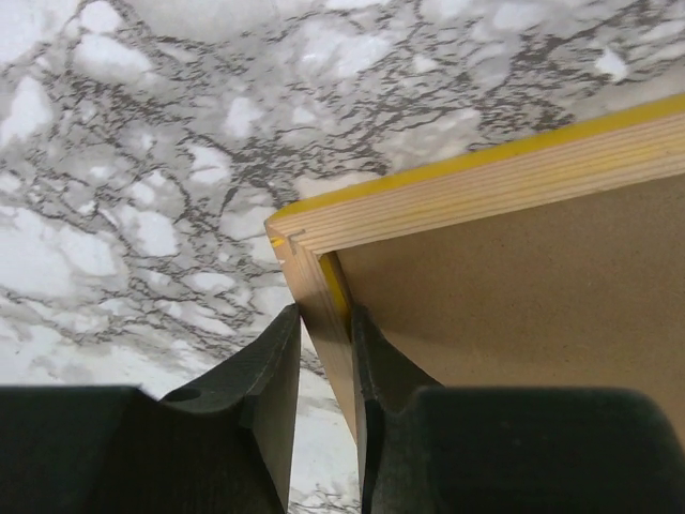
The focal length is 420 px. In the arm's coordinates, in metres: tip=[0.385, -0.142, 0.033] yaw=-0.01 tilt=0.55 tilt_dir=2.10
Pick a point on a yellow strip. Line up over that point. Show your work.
Yellow strip: pixel (653, 111)
Going straight down, the gripper lands at: (327, 315)
Gap right in the image ≈ 0.085 m
Gap up in the image ≈ 0.069 m
Image right, in the arm's axes = (cos(yaw), sin(yaw)) = (cos(-0.01), sin(-0.01)) = (1.000, -0.010)
Image up, in the arm's axes = (-sin(yaw), cos(yaw)) = (0.010, 1.000)
Move = gap right · image right + gap up · image up = 0.085 · (1.000, -0.010) + 0.069 · (0.010, 1.000) = (0.086, 0.068) m
Goal = tip + move = (0.385, -0.142) + (0.086, 0.068) = (0.471, -0.074) m
Length of the move = √(0.086² + 0.068²) = 0.110 m
Already lined up (within 0.02 m)? 0.110 ≥ 0.02, so no
